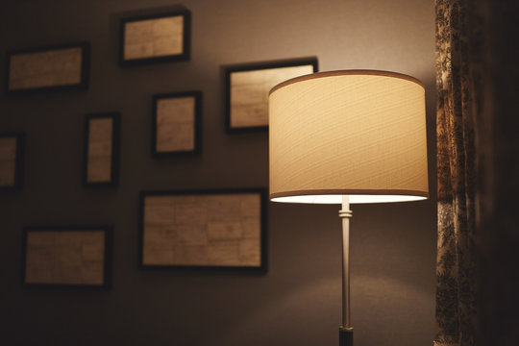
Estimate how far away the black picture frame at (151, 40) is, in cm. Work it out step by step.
Opposite edges: (120, 37), (190, 37)
Real span: about 30.4 cm
Span in the image = 190 - 120 = 70 px
Focal length: about 410 px
Depth = focal length * real span / span in the image = 410 * 30.4 / 70 = 178.1 cm
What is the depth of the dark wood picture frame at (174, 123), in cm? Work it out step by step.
Opposite edges: (179, 92), (179, 154)
Real span: about 26.2 cm
Span in the image = 154 - 92 = 62 px
Depth = focal length * real span / span in the image = 410 * 26.2 / 62 = 173.3 cm
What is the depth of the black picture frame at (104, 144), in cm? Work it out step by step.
Opposite edges: (102, 112), (100, 185)
Real span: about 31.8 cm
Span in the image = sqrt((102 - 100)^2 + (185 - 112)^2) = 73 px
Depth = focal length * real span / span in the image = 410 * 31.8 / 73 = 178.6 cm
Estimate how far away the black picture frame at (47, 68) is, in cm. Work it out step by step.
Opposite edges: (6, 73), (89, 64)
Real span: about 38.5 cm
Span in the image = sqrt((89 - 6)^2 + (73 - 64)^2) = 83 px
Depth = focal length * real span / span in the image = 410 * 38.5 / 83 = 190.2 cm
